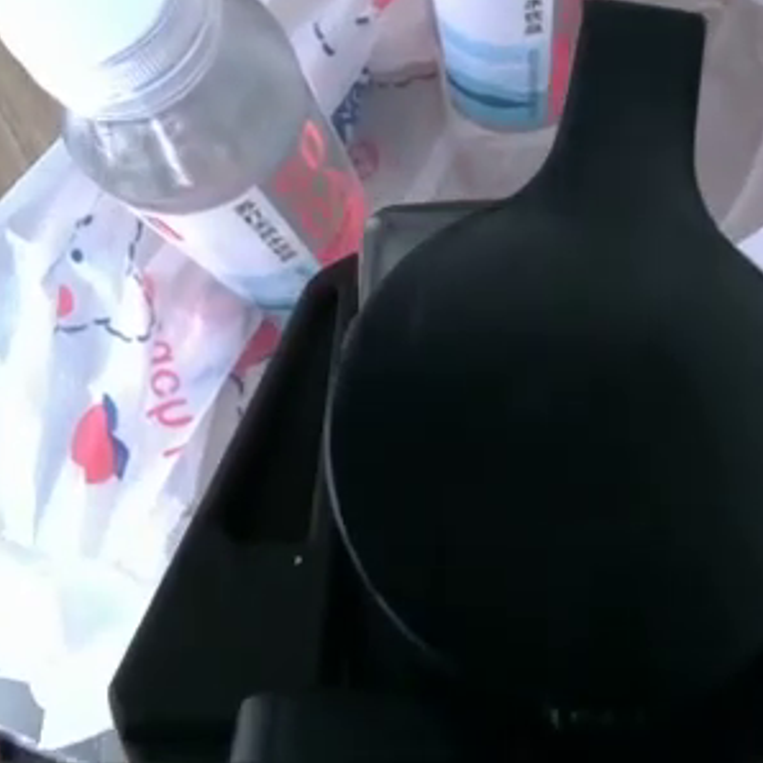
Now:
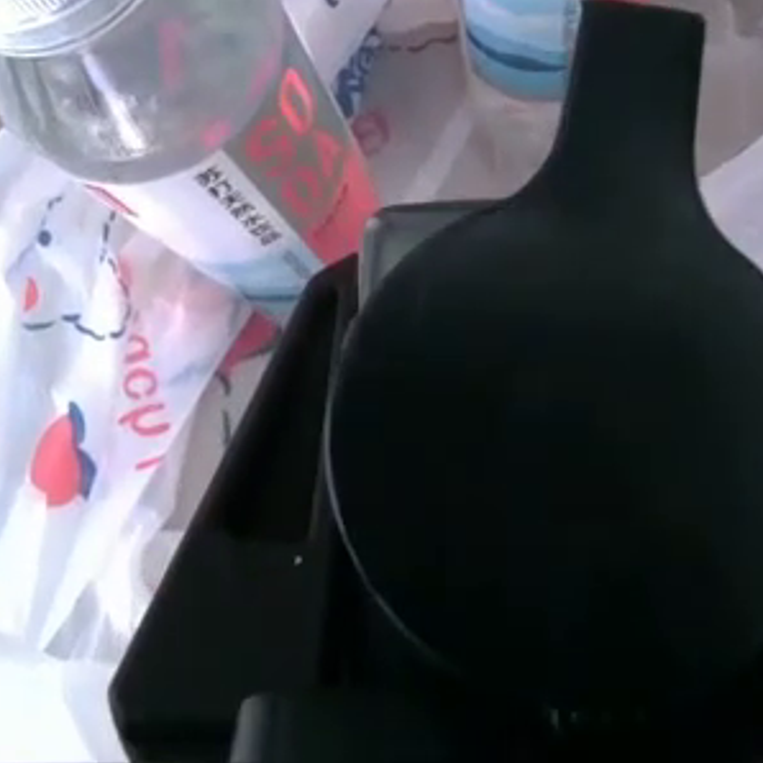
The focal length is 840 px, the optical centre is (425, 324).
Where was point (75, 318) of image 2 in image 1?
[106, 322]
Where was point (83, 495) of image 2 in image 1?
[117, 475]
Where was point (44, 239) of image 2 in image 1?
[77, 256]
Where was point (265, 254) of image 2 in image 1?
[282, 269]
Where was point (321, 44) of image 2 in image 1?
[321, 87]
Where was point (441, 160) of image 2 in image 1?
[427, 180]
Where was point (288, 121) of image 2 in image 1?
[306, 161]
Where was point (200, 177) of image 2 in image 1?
[238, 208]
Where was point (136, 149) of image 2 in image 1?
[188, 188]
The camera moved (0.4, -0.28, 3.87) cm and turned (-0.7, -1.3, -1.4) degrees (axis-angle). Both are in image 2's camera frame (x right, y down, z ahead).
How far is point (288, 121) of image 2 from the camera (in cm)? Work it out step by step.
Match in image 1: (306, 161)
Lens distortion: small
With the camera's turn undone = (306, 161) rotated by (0.7, 1.3, 1.4) degrees = (329, 148)
Parallax in x = 329 - 288 = 41 px
Pixels from centre = 329 - 425 = -96 px
Depth = (focal length * move right - pixels from centre * move ahead) / parallax = (840 * 0.4 - (-96) * 3.87) / 41 = (336 - (-371.52)) / 41 = 707.52 / 41 = 17.3 cm
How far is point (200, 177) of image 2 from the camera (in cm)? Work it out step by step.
Match in image 1: (238, 208)
Lens distortion: small
With the camera's turn undone = (238, 208) rotated by (0.7, 1.3, 1.4) degrees = (261, 194)
Parallax in x = 261 - 200 = 61 px
Pixels from centre = 261 - 425 = -164 px
Depth = (focal length * move right - pixels from centre * move ahead) / parallax = (840 * 0.4 - (-164) * 3.87) / 61 = (336 - (-634.68)) / 61 = 970.68 / 61 = 15.9 cm
